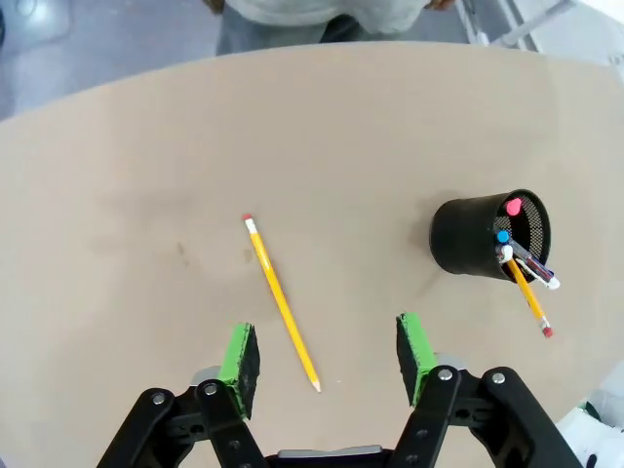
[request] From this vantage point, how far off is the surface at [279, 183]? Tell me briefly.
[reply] That's 31.2 centimetres.
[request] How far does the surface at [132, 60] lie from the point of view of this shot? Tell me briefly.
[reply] Roughly 107.5 centimetres from the viewpoint.
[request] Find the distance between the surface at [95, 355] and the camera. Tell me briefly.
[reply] Maybe 27.2 centimetres.
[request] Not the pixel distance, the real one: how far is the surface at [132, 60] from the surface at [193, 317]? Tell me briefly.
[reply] That's roughly 120.5 centimetres.
